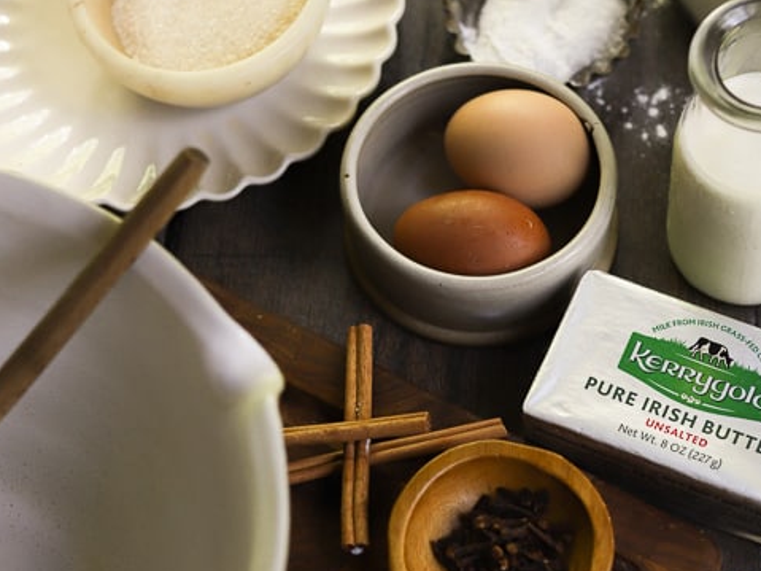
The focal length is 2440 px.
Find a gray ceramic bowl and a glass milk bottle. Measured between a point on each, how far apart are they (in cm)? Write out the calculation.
Gray ceramic bowl: at (421, 172), depth ≈ 93.4 cm
Glass milk bottle: at (757, 148), depth ≈ 87.9 cm
Difference across the image ≈ 12.3 cm
Depth difference = 93.4 − 87.9 = 5.5 cm
Distance = √(difference across the image² + depth difference²) = √(12.3² + 5.5²) = 13.5 cm
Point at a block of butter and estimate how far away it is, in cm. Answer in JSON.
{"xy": [696, 411], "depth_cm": 85.5}
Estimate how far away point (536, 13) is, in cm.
95.9
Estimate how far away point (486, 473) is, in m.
0.850
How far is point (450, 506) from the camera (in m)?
0.850
